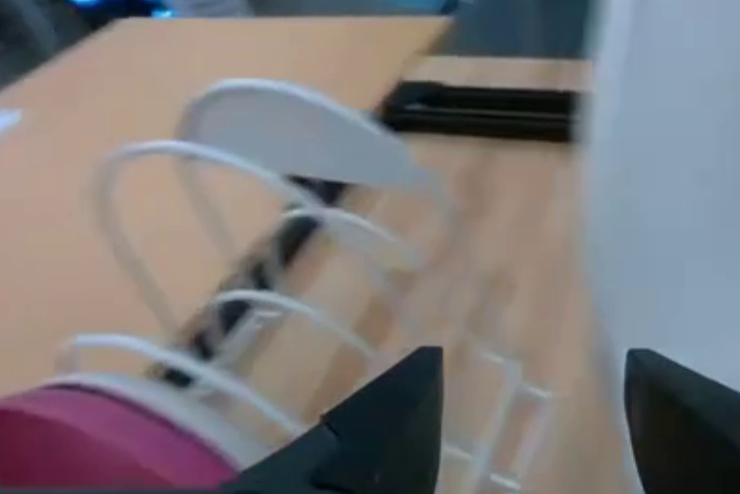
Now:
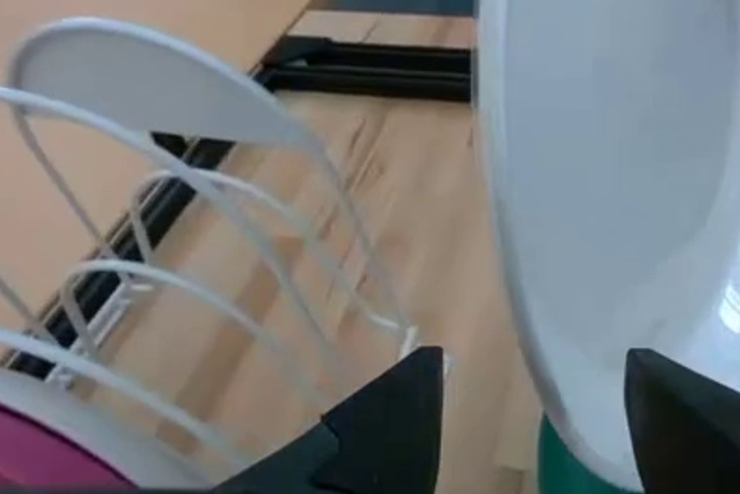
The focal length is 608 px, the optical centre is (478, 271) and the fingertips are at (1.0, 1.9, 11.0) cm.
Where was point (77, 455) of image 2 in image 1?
[207, 459]
